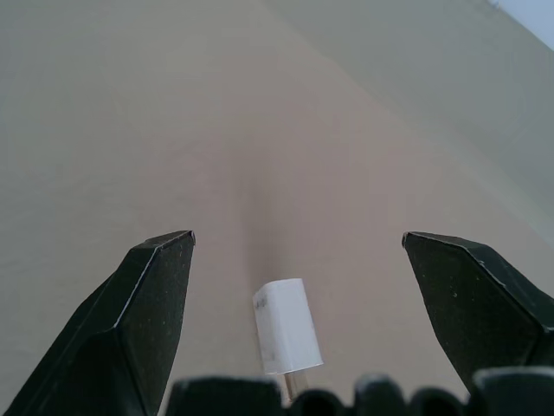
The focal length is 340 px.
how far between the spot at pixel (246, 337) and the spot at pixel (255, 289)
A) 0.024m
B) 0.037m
A) 0.024m
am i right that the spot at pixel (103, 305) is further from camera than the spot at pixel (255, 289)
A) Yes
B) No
B) No
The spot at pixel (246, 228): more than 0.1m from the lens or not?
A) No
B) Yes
B) Yes
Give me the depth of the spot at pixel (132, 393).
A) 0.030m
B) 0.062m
B) 0.062m
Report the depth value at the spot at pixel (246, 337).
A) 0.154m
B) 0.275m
A) 0.154m
